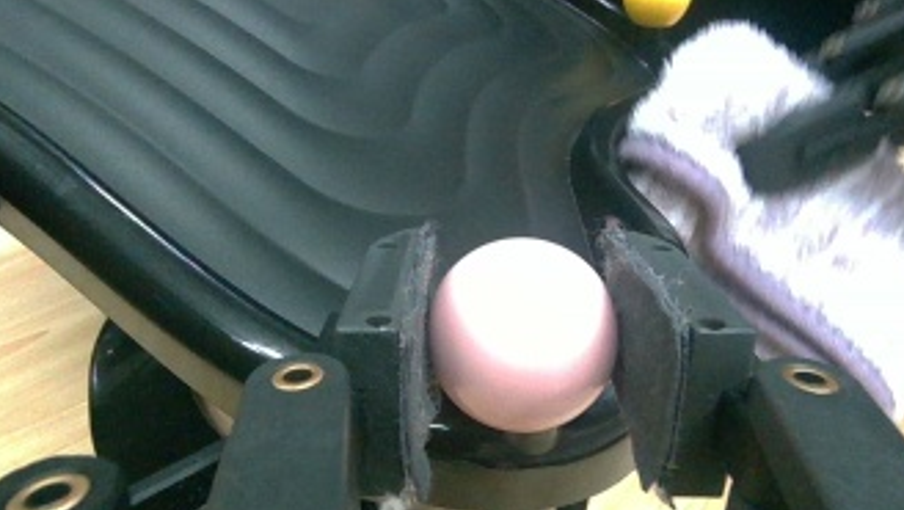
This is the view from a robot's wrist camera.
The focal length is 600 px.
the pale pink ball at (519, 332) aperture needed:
2.9 cm
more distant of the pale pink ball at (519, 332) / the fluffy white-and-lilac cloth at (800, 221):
The fluffy white-and-lilac cloth
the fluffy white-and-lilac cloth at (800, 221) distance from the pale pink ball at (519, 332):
14.7 cm
